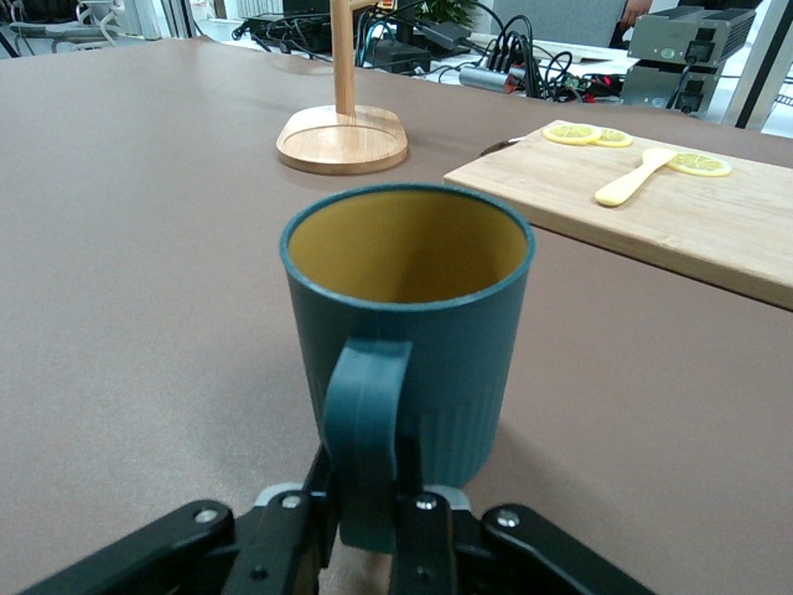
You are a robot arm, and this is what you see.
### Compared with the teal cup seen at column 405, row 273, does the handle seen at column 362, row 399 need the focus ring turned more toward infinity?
no

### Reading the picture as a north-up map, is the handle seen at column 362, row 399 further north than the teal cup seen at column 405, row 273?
no

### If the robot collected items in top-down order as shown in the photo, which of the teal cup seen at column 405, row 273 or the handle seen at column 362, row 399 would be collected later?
the handle

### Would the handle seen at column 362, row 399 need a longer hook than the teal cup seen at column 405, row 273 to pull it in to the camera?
no

